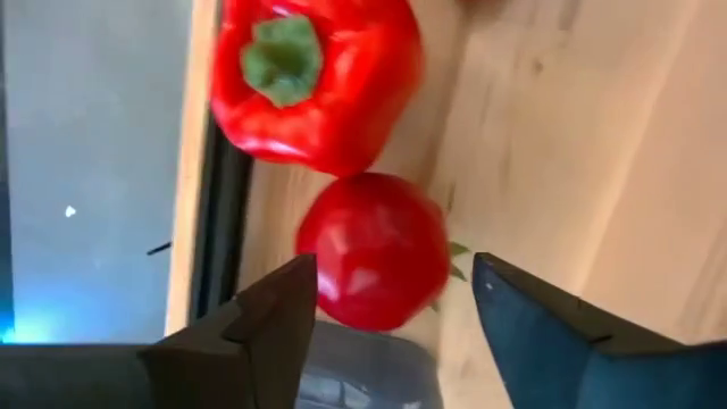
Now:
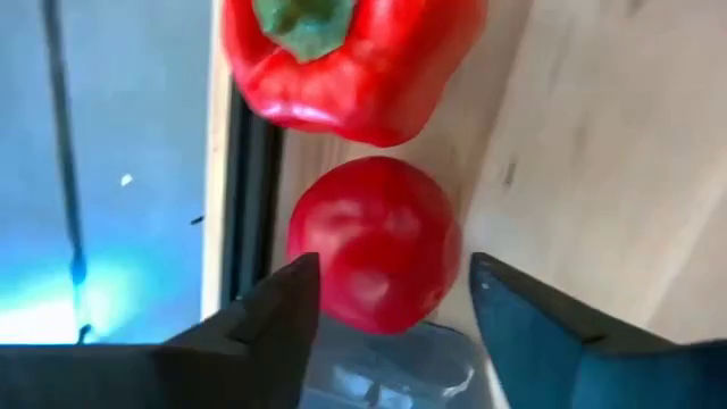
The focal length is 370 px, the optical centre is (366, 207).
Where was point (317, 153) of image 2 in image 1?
[283, 182]
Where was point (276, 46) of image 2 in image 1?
[255, 92]
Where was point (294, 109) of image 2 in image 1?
[270, 144]
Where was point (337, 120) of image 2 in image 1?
[306, 154]
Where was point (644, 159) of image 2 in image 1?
[554, 186]
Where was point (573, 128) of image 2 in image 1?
[499, 161]
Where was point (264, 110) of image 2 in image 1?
[242, 144]
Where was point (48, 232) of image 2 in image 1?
out of view
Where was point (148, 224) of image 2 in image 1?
[91, 257]
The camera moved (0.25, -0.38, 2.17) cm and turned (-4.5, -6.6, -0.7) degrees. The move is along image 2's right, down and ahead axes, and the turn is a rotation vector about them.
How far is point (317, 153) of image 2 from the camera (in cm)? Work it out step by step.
Same point in image 1: (283, 182)
Lens distortion: small
Without the rotation = (283, 182) rotated by (4.5, 6.6, 0.7) degrees = (327, 153)
Shift in x = 327 − 317 = 10 px
Pixels from centre = 327 − 366 = -39 px
Depth = (focal length × move right − pixels from centre × move ahead) ÷ shift = (370 × 0.25 − (-39) × 2.17) ÷ 10 = (92.5 − (-84.63)) ÷ 10 = 177.13 ÷ 10 = 17.7 cm
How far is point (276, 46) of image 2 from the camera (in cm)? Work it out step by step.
Same point in image 1: (255, 92)
Lens distortion: small
Without the rotation = (255, 92) rotated by (4.5, 6.6, 0.7) degrees = (299, 62)
Shift in x = 299 − 276 = 23 px
Pixels from centre = 299 − 366 = -67 px
Depth = (focal length × move right − pixels from centre × move ahead) ÷ shift = (370 × 0.25 − (-67) × 2.17) ÷ 23 = (92.5 − (-145.39)) ÷ 23 = 237.89 ÷ 23 = 10.3 cm
